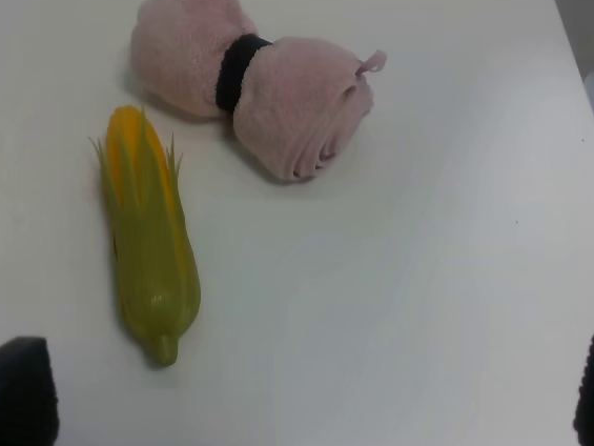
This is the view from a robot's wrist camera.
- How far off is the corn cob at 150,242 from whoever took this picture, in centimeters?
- 39 cm.
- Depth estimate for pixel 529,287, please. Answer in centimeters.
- 43 cm.
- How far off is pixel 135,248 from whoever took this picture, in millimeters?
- 391 mm.
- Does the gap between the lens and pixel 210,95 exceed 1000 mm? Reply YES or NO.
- NO.
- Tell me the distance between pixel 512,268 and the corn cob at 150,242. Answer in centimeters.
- 24 cm.
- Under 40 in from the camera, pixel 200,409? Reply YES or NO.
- YES.
